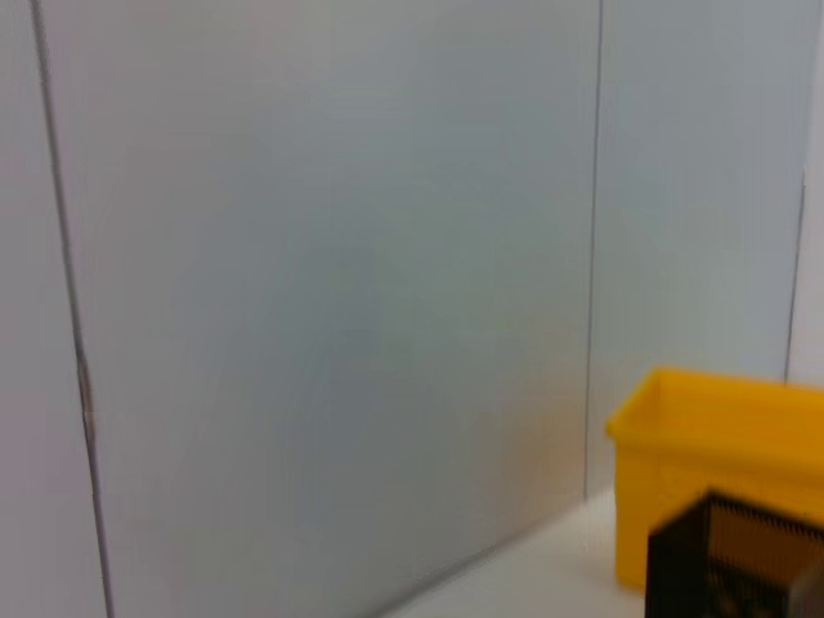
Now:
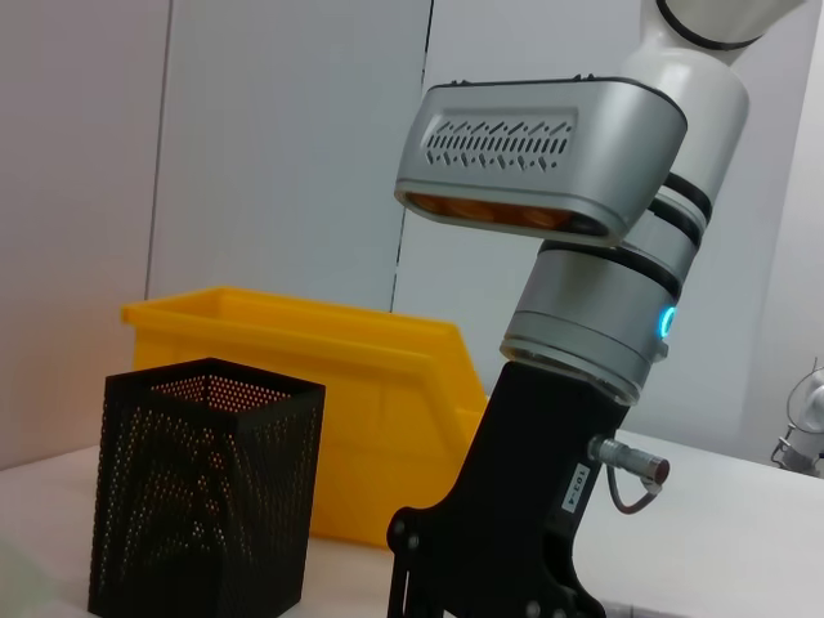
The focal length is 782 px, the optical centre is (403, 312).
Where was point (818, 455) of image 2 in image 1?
out of view
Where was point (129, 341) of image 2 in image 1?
[577, 423]
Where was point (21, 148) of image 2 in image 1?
[499, 288]
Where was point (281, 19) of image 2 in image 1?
[681, 92]
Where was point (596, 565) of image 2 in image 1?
out of view
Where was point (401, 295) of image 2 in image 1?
[799, 318]
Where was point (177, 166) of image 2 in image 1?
[604, 262]
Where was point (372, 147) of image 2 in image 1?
[766, 178]
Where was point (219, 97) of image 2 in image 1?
[634, 186]
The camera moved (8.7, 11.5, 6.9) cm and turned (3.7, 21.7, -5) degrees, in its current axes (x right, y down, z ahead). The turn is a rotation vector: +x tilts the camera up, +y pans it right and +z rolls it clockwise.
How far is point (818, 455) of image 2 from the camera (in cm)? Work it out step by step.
Same point in image 1: out of view, so can't triangulate
Depth ~ 193.2 cm
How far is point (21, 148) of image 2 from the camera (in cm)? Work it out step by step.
Same point in image 1: (499, 288)
Lens distortion: small
With the camera's turn undone = (499, 288) rotated by (-3.7, -21.7, 5) degrees = (198, 334)
Shift in y = 334 - 148 = 186 px
Pixels from centre = 334 - 312 = 22 px
Depth = (focal length * move down - pixels from centre * move ahead) / shift = (782 * 11.5 - 22 * 6.9) / 186 = (8993 - 151.8) / 186 = 8841.2 / 186 = 47.5 cm
